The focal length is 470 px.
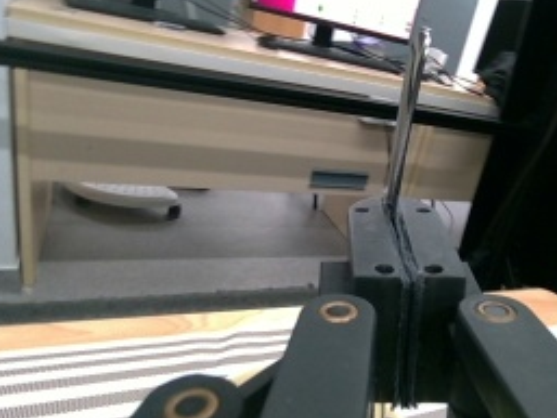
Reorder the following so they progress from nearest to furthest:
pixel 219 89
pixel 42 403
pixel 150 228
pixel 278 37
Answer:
pixel 42 403 < pixel 219 89 < pixel 278 37 < pixel 150 228

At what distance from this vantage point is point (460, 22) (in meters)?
3.21

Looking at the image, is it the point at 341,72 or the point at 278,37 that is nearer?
the point at 341,72

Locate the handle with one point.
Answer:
[406,122]

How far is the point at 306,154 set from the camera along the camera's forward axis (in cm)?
146.6

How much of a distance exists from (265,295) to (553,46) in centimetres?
114.2

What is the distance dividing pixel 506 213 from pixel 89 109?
3.946ft

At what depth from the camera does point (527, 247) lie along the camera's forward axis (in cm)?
141.7

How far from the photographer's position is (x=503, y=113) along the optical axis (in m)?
1.33

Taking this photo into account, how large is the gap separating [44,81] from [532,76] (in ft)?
4.24

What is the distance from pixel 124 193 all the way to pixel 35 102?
0.62m

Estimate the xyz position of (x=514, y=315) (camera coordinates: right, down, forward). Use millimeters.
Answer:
(35, 16, 66)

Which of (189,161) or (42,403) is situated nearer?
(42,403)

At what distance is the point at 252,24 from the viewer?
5.678ft

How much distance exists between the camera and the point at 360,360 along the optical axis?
60 millimetres

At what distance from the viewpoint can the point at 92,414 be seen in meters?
0.32

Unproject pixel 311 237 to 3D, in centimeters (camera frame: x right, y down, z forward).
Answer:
(14.1, 11.7, 195.0)

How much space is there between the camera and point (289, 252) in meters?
1.80
